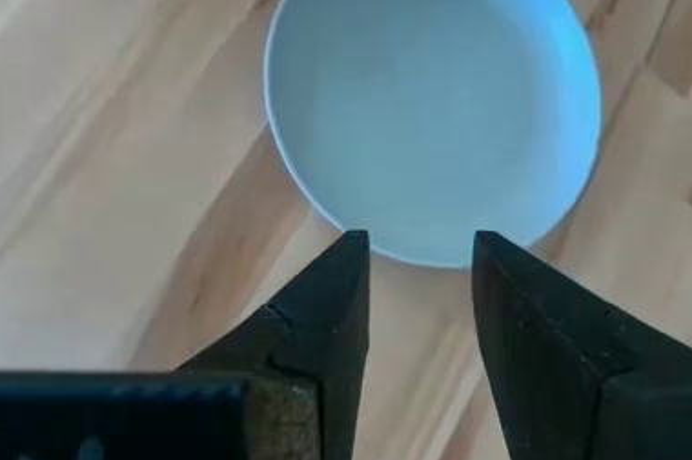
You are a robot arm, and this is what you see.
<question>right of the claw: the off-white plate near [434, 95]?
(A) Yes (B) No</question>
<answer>(A) Yes</answer>
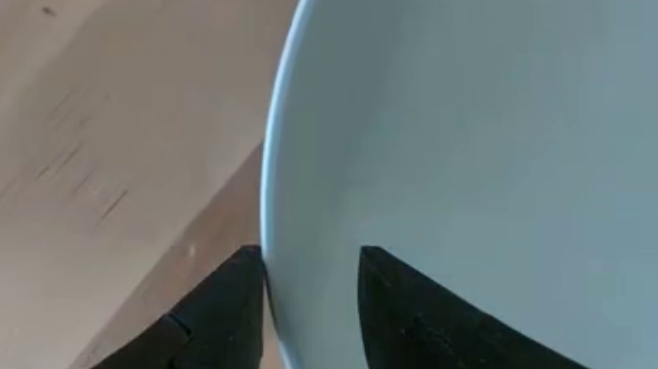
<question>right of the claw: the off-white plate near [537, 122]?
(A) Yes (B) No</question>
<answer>(A) Yes</answer>
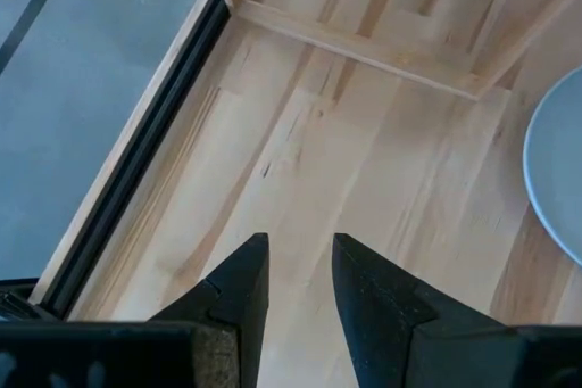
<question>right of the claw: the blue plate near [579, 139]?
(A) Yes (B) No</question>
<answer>(A) Yes</answer>
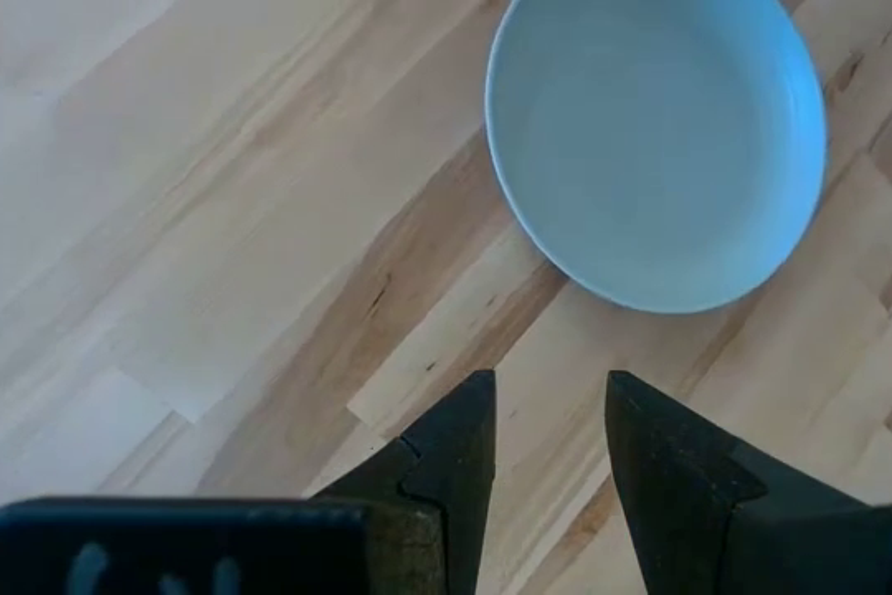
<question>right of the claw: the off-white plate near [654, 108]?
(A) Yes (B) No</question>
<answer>(A) Yes</answer>
